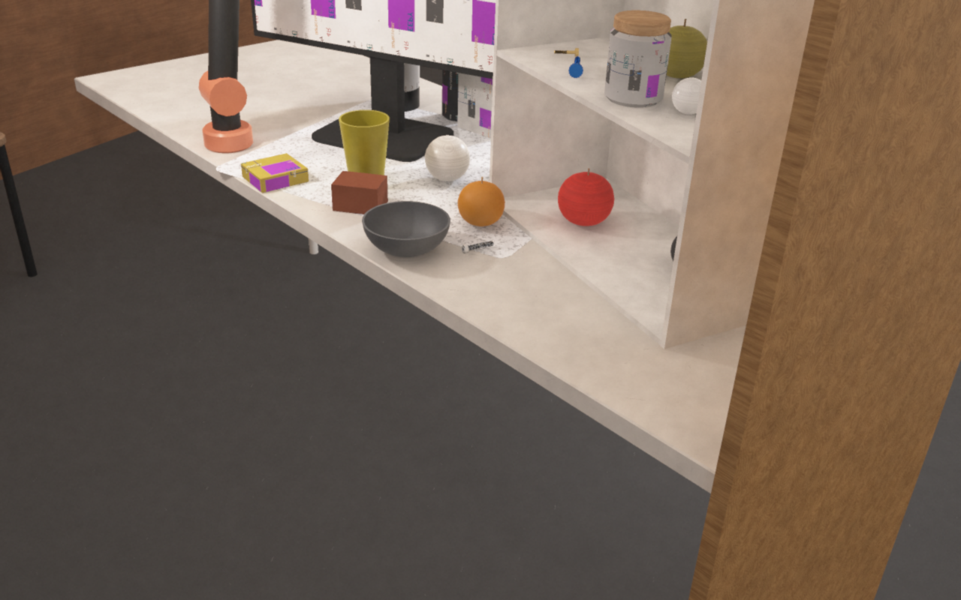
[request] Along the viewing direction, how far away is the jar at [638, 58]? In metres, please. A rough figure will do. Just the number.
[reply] 1.1
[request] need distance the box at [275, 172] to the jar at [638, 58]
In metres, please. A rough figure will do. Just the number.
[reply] 0.6
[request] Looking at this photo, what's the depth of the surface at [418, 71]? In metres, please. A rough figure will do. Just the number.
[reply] 1.8
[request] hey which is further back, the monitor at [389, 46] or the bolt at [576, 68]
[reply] monitor
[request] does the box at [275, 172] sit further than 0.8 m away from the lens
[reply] Yes
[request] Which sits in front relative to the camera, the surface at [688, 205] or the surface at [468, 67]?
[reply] surface at [688, 205]
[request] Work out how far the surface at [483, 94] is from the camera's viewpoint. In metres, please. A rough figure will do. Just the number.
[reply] 1.7
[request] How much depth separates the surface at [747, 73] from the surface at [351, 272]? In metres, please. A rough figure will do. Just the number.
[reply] 2.0
